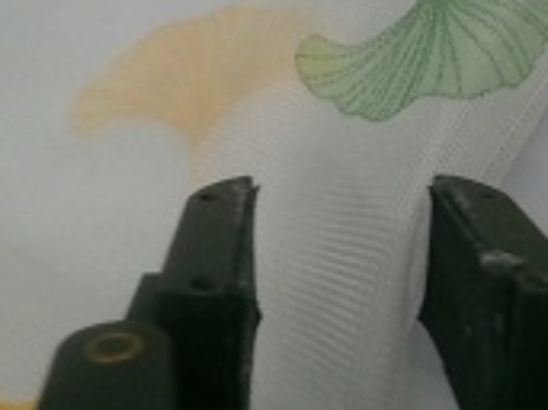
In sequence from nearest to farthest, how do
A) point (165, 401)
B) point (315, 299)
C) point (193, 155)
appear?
point (165, 401), point (315, 299), point (193, 155)

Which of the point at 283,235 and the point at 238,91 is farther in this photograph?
the point at 238,91

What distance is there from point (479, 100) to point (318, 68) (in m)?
0.030

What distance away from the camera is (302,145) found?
0.120 metres

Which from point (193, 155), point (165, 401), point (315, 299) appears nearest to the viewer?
point (165, 401)

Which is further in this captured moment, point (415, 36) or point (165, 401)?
point (415, 36)

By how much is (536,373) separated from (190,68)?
103 millimetres

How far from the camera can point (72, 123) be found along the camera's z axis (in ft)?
0.501

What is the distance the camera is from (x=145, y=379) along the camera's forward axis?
64 mm

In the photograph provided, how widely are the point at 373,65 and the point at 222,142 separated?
0.036 metres

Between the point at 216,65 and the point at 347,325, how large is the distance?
0.232 ft

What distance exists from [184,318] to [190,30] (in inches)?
3.80

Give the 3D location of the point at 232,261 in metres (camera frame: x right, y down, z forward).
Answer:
(-0.005, 0.006, 0.079)

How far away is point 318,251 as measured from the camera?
11.1 cm

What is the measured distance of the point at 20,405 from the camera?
0.435 ft

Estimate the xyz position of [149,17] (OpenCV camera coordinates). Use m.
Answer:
(-0.028, -0.042, 0.158)

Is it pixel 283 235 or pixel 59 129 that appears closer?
pixel 283 235

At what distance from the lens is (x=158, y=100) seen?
0.151 m

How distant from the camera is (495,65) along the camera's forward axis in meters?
0.127

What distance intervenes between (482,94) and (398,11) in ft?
0.083

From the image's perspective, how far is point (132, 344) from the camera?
6.9 cm

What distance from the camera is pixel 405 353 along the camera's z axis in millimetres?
104

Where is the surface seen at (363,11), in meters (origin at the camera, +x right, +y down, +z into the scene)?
(0.018, -0.038, 0.137)
